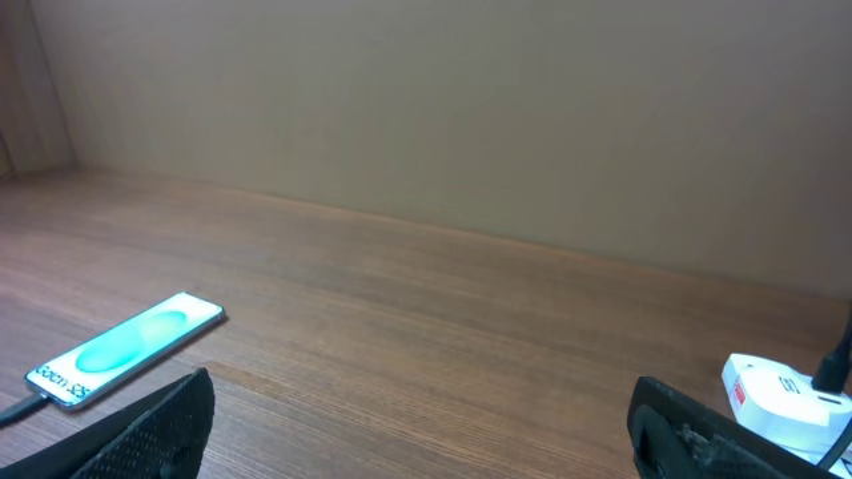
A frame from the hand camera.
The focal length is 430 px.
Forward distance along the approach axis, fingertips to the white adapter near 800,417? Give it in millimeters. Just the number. 132
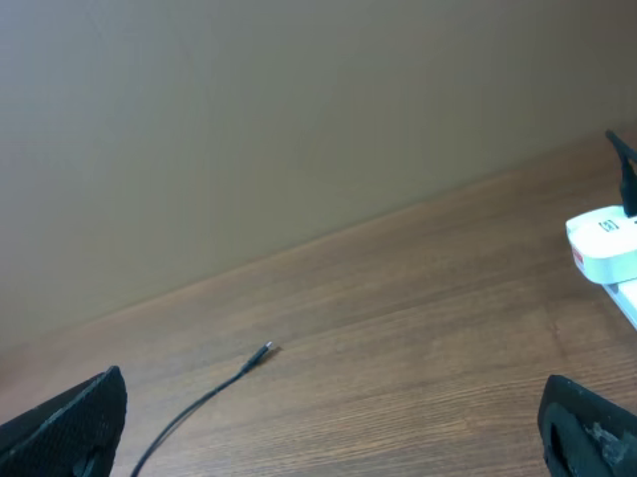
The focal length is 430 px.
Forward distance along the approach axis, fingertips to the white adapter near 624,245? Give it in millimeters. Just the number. 188
